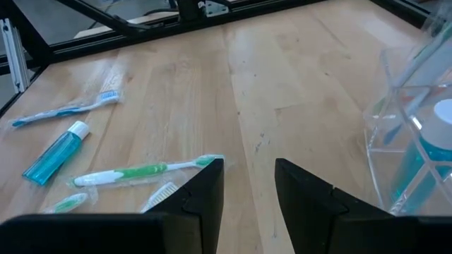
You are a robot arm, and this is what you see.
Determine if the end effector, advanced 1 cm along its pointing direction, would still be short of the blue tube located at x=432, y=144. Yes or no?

yes

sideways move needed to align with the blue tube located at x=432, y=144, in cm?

right 11 cm

